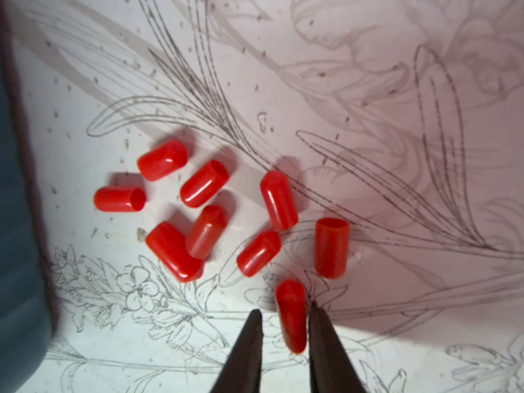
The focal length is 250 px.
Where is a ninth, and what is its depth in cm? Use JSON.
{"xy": [291, 316], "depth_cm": 9.5}
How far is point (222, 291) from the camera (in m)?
0.106
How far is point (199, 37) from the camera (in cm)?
8.3
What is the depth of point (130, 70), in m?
0.090
